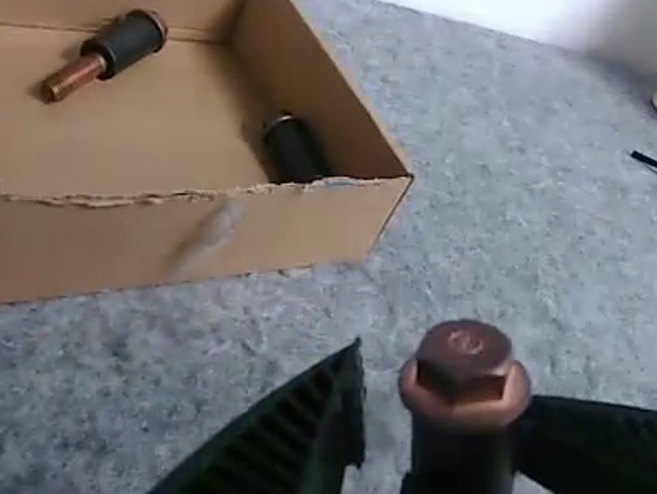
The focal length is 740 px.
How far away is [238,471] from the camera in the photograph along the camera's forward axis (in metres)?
0.095

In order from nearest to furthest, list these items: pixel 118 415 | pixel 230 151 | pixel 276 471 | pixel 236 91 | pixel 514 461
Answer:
1. pixel 276 471
2. pixel 514 461
3. pixel 118 415
4. pixel 230 151
5. pixel 236 91

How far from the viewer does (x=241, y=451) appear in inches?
3.85

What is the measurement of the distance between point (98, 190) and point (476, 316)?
16.1 cm

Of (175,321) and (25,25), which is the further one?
(25,25)

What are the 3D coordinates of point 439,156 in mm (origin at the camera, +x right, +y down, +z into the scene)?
(60, -49, 401)

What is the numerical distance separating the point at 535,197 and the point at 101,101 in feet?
0.753

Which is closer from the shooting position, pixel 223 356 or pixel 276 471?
pixel 276 471

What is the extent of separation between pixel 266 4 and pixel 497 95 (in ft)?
0.596

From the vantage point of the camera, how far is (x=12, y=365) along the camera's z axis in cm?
23.0

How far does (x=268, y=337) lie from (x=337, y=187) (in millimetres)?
60

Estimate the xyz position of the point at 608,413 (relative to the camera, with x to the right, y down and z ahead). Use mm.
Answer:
(47, 28, 121)

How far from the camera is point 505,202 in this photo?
39.4 centimetres

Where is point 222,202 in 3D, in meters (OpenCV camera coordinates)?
(-0.034, -0.014, 0.247)

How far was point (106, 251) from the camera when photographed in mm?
241

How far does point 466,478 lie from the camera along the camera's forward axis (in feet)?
0.381

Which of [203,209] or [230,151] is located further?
[230,151]

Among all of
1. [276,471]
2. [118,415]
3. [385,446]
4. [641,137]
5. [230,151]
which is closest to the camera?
[276,471]

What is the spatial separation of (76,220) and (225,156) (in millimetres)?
113

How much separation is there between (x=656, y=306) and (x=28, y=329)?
0.986 feet

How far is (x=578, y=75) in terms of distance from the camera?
553 mm

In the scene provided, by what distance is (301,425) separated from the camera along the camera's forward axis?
106mm

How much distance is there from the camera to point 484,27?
21.42 inches
